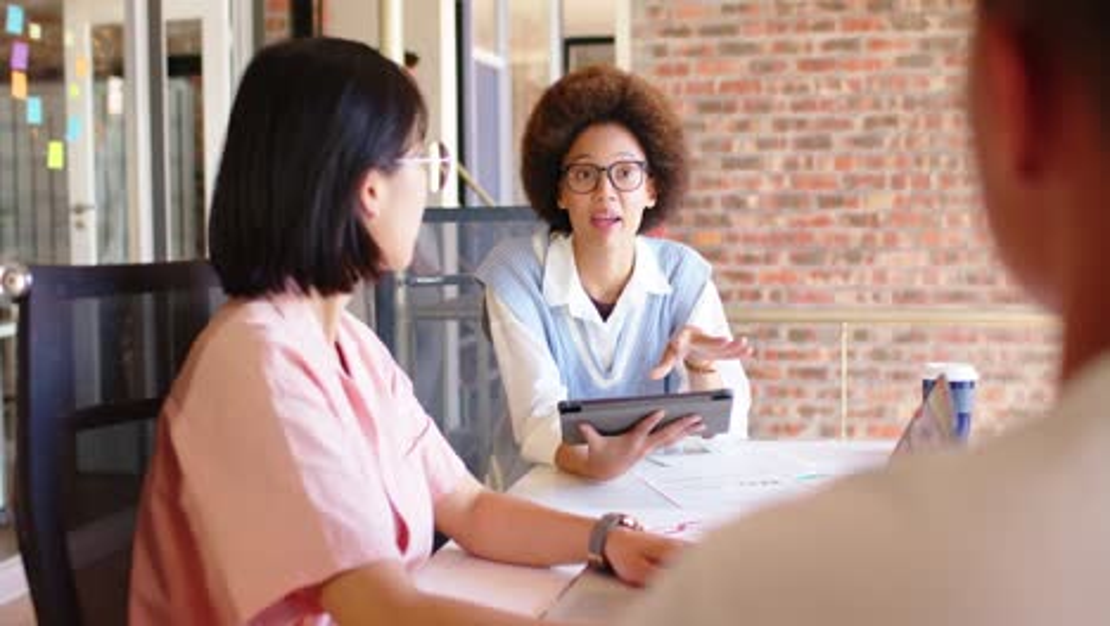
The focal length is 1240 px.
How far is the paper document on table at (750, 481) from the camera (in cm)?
168.9
